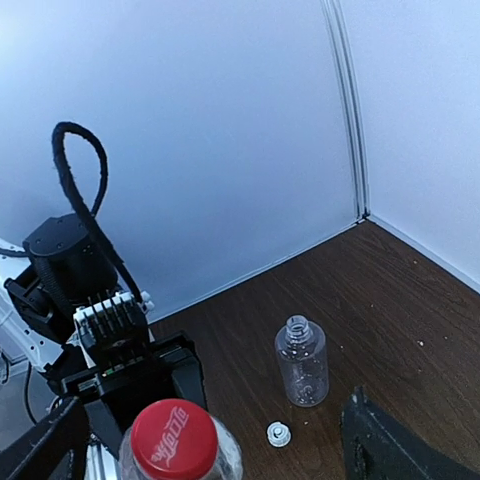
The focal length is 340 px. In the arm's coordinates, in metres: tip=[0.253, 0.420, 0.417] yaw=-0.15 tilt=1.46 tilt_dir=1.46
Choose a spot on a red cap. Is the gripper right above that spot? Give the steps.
Red cap: at (175, 440)
Going straight down, the gripper lands at: (221, 430)
Gap right in the picture ~ -0.014 m
Gap up in the picture ~ -0.004 m
Picture right, in the arm's axes = (cos(yaw), sin(yaw)) = (cos(-0.15), sin(-0.15)) = (0.989, -0.149)
Picture up, in the arm's axes = (-sin(yaw), cos(yaw)) = (0.149, 0.989)
Move = gap right * picture right + gap up * picture up = -0.014 * (0.989, -0.149) + (-0.004) * (0.149, 0.989) = (-0.014, -0.002) m
Target = tip + move = (0.253, 0.420) + (-0.014, -0.002) = (0.239, 0.418) m
Length of the move = sqrt((-0.014)**2 + (-0.002)**2) = 0.014 m
Lined up (within 0.02 m)? 0.014 < 0.02, so yes
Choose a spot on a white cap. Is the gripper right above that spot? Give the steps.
White cap: at (279, 435)
Going straight down, the gripper lands at: (221, 430)
Gap right in the picture ~ -0.010 m, ignoring height (the point only appears right of the landing spot because of the viewpoint)
Gap up in the picture ~ 0.170 m
Picture right, in the arm's axes = (cos(yaw), sin(yaw)) = (cos(-0.15), sin(-0.15)) = (0.989, -0.149)
Picture up, in the arm's axes = (-sin(yaw), cos(yaw)) = (0.149, 0.989)
Move = gap right * picture right + gap up * picture up = -0.010 * (0.989, -0.149) + 0.170 * (0.149, 0.989) = (0.015, 0.170) m
Target = tip + move = (0.253, 0.420) + (0.015, 0.170) = (0.268, 0.590) m
Length of the move = sqrt(0.015**2 + 0.170**2) = 0.171 m
Lined up (within 0.02 m)? 0.171 >= 0.02, so no
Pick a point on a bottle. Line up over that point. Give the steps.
Bottle: at (301, 347)
Going straight down, the gripper lands at: (221, 430)
Gap right in the picture ~ 0.043 m
Gap up in the picture ~ 0.225 m
Picture right, in the arm's axes = (cos(yaw), sin(yaw)) = (cos(-0.15), sin(-0.15)) = (0.989, -0.149)
Picture up, in the arm's axes = (-sin(yaw), cos(yaw)) = (0.149, 0.989)
Move = gap right * picture right + gap up * picture up = 0.043 * (0.989, -0.149) + 0.225 * (0.149, 0.989) = (0.076, 0.216) m
Target = tip + move = (0.253, 0.420) + (0.076, 0.216) = (0.329, 0.636) m
Length of the move = sqrt(0.076**2 + 0.216**2) = 0.229 m
Lined up to begin with (within 0.02 m)? 0.229 >= 0.02, so no
